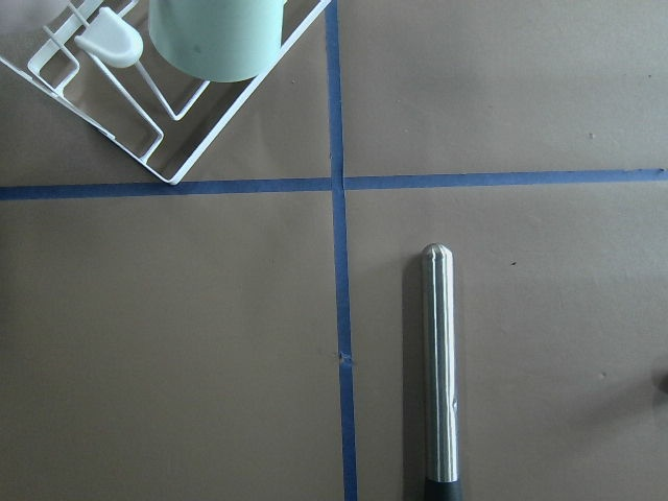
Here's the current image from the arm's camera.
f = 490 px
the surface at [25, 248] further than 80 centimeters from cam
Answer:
Nope.
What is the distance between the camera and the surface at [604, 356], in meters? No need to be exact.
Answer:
The surface at [604, 356] sits about 0.38 meters away.
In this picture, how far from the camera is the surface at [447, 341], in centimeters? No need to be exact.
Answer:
36 centimeters from the camera.
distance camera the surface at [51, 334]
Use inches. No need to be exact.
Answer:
Its depth is about 14 inches.
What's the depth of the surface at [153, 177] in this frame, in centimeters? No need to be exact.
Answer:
Depth: 36 centimeters.
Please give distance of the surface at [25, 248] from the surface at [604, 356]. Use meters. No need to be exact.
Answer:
Close to 0.45 meters.
